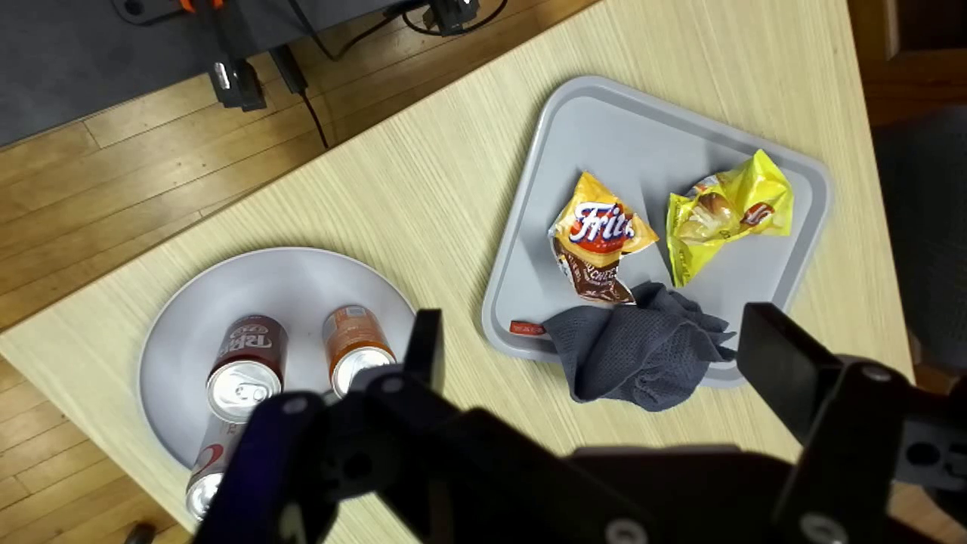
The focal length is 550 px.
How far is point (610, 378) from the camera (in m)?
0.592
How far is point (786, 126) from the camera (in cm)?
65.4
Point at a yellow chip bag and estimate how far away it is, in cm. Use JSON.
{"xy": [736, 205], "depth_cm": 60.6}
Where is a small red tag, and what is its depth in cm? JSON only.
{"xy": [522, 327], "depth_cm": 62.0}
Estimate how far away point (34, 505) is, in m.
1.204
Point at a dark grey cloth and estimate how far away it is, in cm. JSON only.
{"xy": [639, 350], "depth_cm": 59.8}
